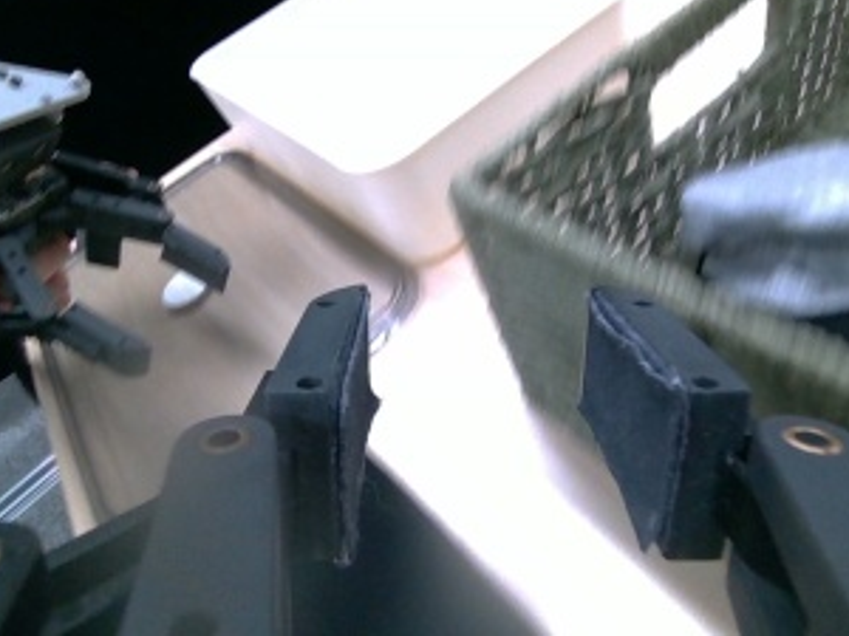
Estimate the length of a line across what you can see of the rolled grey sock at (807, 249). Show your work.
Actual span ≈ 6.7 cm
Edges: (807, 145), (807, 318)
Span in the image = 318 − 145 = 173 px
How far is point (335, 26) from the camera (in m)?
0.533
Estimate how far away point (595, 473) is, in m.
0.235
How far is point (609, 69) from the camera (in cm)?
20.7
